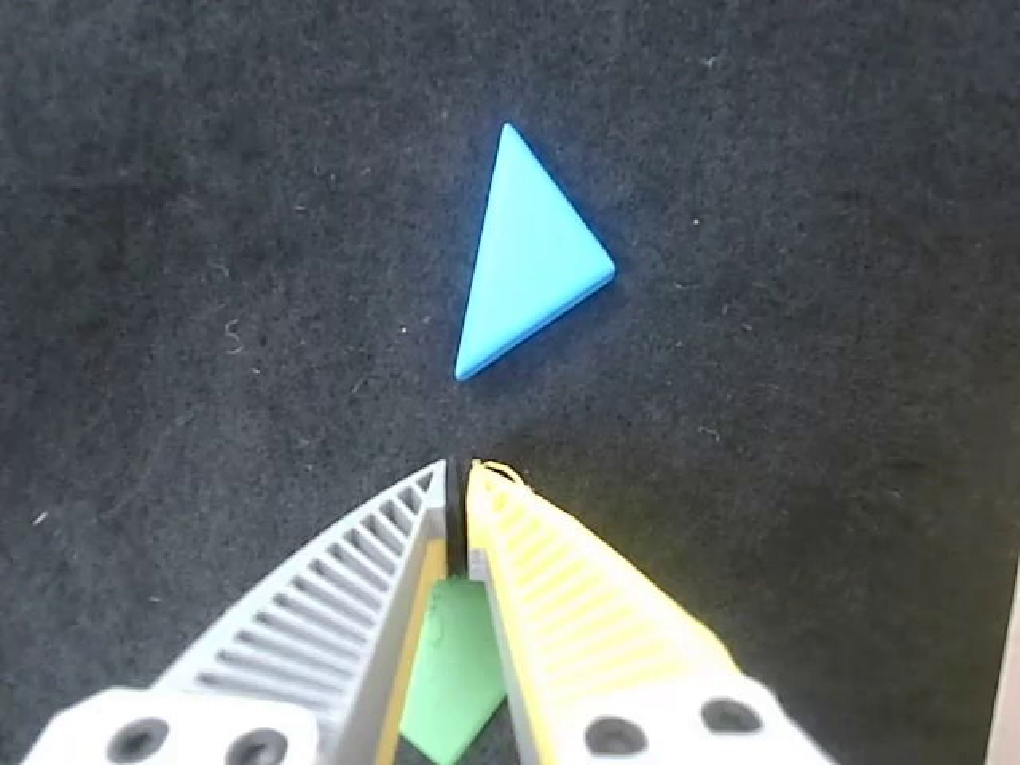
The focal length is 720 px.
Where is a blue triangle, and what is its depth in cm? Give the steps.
Pixel: (526, 255)
Endpoints: (477, 250), (612, 277)
Span in the image = sqrt((612 - 477)^2 + (277 - 250)^2) = 138 px
Real span: about 2.4 cm
Distance from the camera = focal length * real span / span in the image = 720 * 2.4 / 138 = 12.5 cm
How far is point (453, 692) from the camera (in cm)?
12.7
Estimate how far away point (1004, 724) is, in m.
0.12
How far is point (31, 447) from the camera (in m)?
0.14
